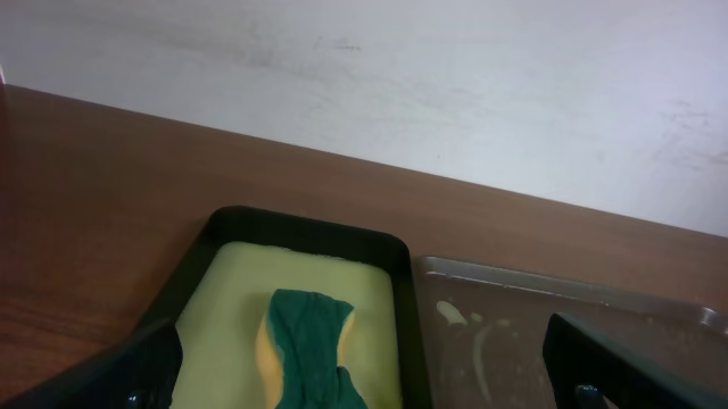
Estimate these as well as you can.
The lateral shift required before the jaws line up with the sponge at [307, 323] is 1.6 inches left.
Only counting the approach direction, the sponge at [307, 323] is forward of the fingertip plane by 5.2 inches.
